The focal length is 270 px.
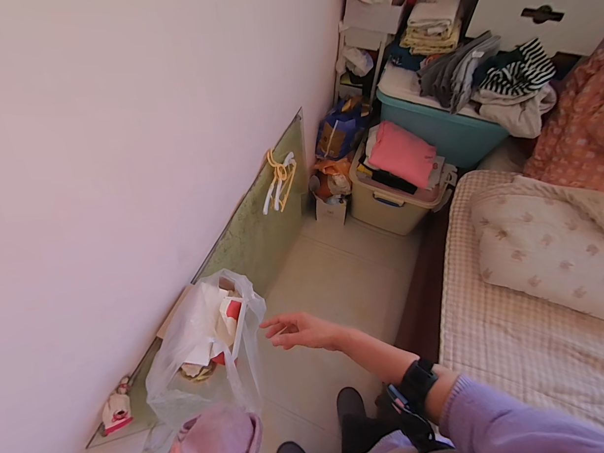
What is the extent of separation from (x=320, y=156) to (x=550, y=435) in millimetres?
1346

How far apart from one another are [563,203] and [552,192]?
0.044 meters

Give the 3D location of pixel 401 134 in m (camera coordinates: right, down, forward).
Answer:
(0.426, -0.397, 1.179)

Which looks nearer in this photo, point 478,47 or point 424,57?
point 478,47

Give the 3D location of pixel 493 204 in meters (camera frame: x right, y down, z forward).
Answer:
(0.638, -0.075, 0.912)

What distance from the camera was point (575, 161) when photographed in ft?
2.738

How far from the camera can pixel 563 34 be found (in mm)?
813

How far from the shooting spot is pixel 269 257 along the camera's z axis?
125.0 centimetres

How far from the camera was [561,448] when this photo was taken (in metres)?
0.197

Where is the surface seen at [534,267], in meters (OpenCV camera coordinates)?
(0.700, 0.124, 0.827)

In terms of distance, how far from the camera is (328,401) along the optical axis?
1.286 m

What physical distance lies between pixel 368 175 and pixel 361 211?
447 millimetres

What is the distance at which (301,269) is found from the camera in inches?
61.79

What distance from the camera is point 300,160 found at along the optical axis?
50.06 inches

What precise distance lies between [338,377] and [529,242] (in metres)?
0.981

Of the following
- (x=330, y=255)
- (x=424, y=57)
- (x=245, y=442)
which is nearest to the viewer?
(x=245, y=442)

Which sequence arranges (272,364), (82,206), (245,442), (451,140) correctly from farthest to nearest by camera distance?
1. (272,364)
2. (451,140)
3. (82,206)
4. (245,442)

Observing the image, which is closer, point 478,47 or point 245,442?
point 245,442

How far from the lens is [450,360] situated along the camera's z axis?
0.836 metres

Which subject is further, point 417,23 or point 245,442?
point 417,23

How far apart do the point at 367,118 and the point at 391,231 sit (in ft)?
2.110

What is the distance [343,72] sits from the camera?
1244 mm

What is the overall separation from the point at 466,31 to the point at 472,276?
2.811ft
